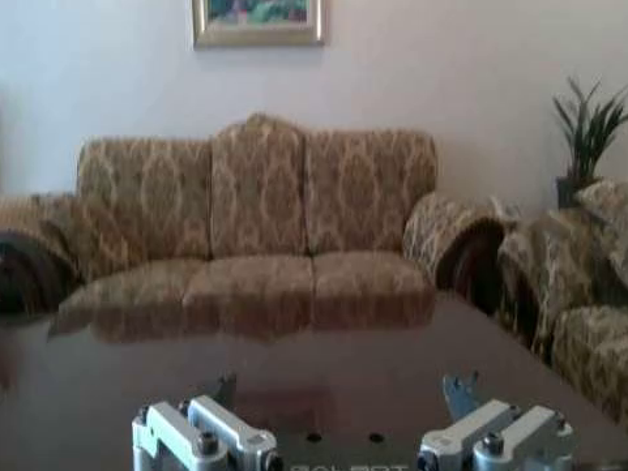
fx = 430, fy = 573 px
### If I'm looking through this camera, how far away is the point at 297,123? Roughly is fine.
~9 ft

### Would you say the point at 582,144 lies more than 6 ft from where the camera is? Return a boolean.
true

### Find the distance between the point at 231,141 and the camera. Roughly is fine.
~8 ft

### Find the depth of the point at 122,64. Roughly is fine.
~9 ft

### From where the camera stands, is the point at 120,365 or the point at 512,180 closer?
the point at 120,365

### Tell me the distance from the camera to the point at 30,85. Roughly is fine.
~9 ft

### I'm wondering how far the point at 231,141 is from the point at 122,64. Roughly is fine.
~3 ft

